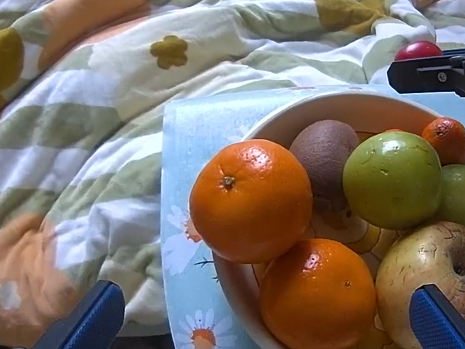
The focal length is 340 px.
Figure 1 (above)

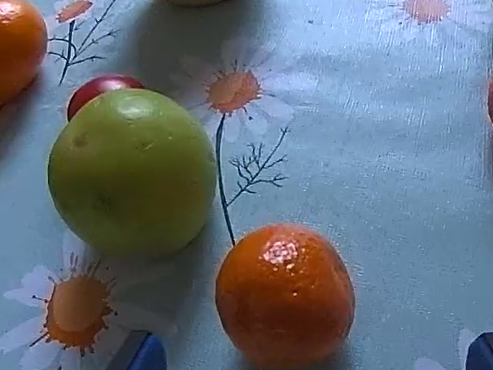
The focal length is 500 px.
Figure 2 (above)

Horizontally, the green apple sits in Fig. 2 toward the left.
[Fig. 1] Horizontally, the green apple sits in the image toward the right.
